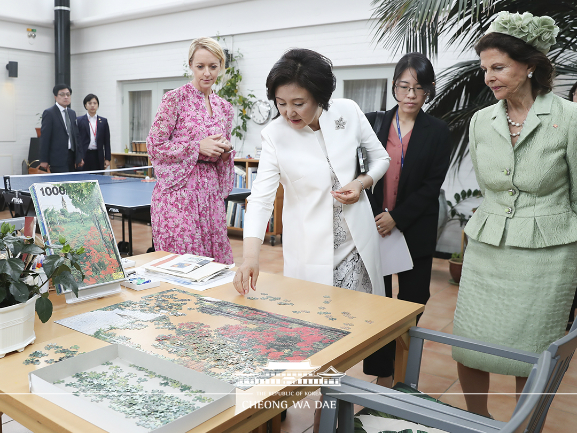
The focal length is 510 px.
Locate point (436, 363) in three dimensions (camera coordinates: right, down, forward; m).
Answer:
(0.92, 0.92, 3.15)

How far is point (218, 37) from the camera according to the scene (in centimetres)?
738

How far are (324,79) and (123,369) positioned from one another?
1192 mm

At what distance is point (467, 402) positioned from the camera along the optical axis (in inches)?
82.6

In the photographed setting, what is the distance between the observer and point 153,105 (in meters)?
8.58

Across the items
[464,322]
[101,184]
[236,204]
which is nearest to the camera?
[464,322]

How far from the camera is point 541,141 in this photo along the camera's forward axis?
1790 millimetres

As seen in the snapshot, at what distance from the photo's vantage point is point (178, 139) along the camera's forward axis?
2.90 metres

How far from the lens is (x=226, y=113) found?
3.15m

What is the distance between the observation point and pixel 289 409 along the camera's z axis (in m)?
2.54

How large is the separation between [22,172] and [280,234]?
5.38m

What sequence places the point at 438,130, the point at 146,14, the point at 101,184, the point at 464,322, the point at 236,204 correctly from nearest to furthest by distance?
the point at 464,322
the point at 438,130
the point at 101,184
the point at 236,204
the point at 146,14

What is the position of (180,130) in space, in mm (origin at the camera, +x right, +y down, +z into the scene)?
(-622, -496, 2908)

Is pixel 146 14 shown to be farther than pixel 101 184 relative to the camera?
Yes

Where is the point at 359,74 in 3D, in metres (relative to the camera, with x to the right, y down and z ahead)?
(0.90, -1.80, 6.40)

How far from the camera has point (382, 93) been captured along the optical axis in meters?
6.30

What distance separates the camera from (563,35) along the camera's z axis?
3817 mm

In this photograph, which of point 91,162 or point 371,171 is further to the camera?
point 91,162

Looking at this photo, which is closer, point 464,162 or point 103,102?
point 464,162

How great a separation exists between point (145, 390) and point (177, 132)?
6.66 ft

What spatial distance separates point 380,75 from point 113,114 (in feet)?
16.5

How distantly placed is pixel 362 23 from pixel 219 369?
226 inches

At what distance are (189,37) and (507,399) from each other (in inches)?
270
